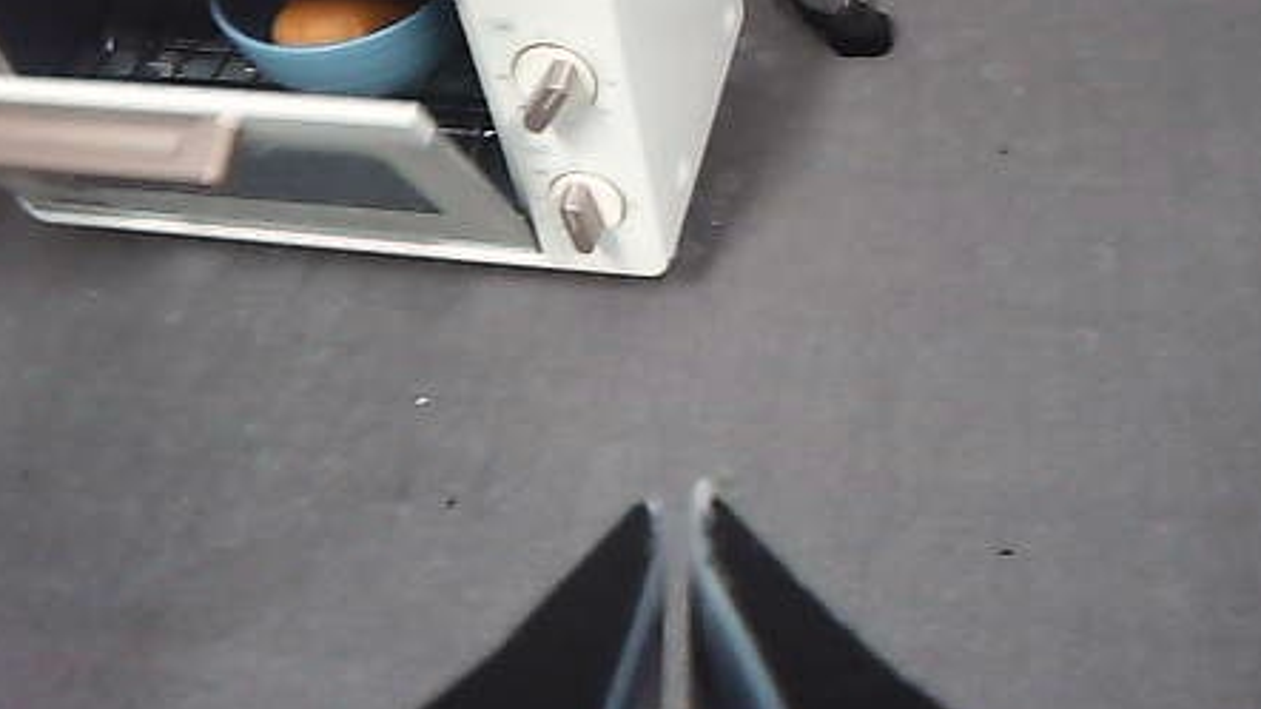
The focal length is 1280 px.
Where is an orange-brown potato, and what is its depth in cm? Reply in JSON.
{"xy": [320, 15], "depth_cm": 56.4}
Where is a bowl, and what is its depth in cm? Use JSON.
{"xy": [397, 58], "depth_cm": 56.5}
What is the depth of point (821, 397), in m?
0.605
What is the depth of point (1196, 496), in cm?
54.9
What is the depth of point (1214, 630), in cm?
51.1
